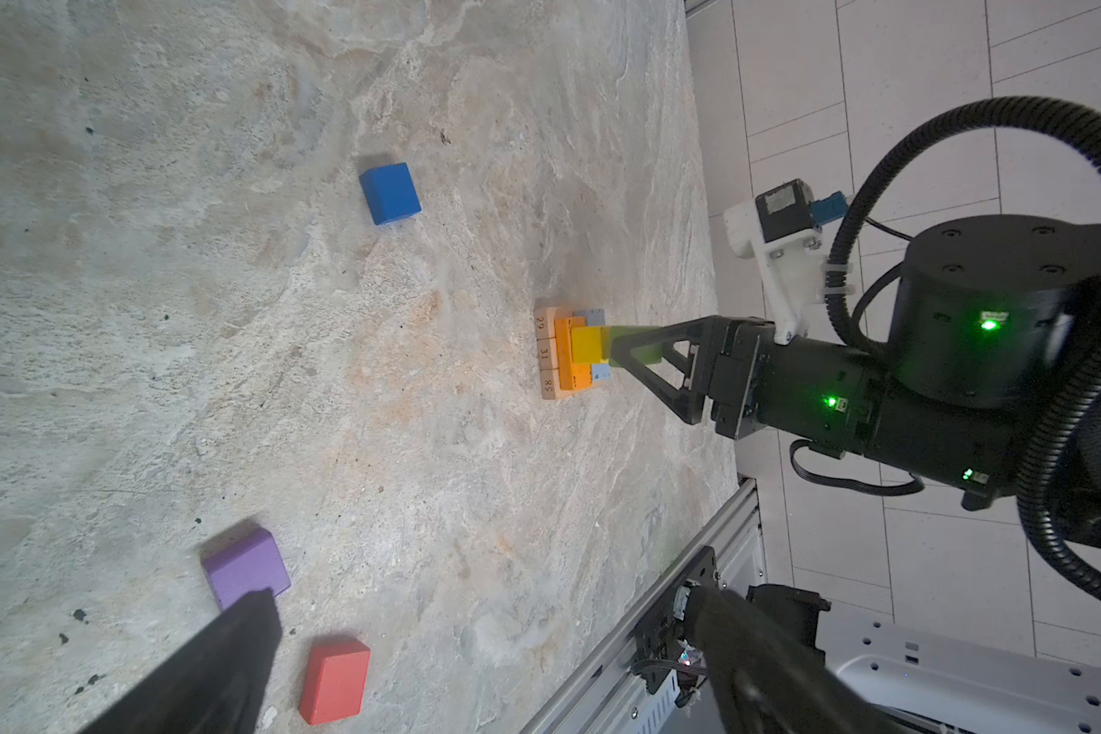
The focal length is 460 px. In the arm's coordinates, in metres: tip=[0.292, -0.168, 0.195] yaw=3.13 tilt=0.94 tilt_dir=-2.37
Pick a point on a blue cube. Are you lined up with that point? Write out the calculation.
Blue cube: pixel (388, 184)
Going straight down, the gripper lands at: (223, 505)
Gap right in the picture ≈ 0.074 m
Gap up in the picture ≈ 0.176 m
Picture right, in the arm's axes = (cos(yaw), sin(yaw)) = (cos(3.13), sin(3.13)) = (-1.000, 0.012)
Picture up, in the arm's axes = (-sin(yaw), cos(yaw)) = (-0.012, -1.000)
Move = gap right × picture right + gap up × picture up = 0.074 × (-1.000, 0.012) + 0.176 × (-0.012, -1.000) = (-0.076, -0.175) m
Goal = tip + move = (0.292, -0.168) + (-0.076, -0.175) = (0.216, -0.343) m
Length of the move = √((-0.076)² + (-0.175)²) = 0.191 m
Lined up (within 0.02 m)? 0.191 ≥ 0.02, so no
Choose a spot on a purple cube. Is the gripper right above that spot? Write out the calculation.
Purple cube: pixel (248, 568)
Going straight down, the gripper lands at: (223, 505)
Gap right in the picture ≈ 0.009 m
Gap up in the picture ≈ -0.027 m
Picture right, in the arm's axes = (cos(yaw), sin(yaw)) = (cos(3.13), sin(3.13)) = (-1.000, 0.012)
Picture up, in the arm's axes = (-sin(yaw), cos(yaw)) = (-0.012, -1.000)
Move = gap right × picture right + gap up × picture up = 0.009 × (-1.000, 0.012) + (-0.027) × (-0.012, -1.000) = (-0.009, 0.027) m
Goal = tip + move = (0.292, -0.168) + (-0.009, 0.027) = (0.283, -0.141) m
Length of the move = √((-0.009)² + 0.027²) = 0.028 m
Lined up (within 0.02 m)? 0.028 ≥ 0.02, so no
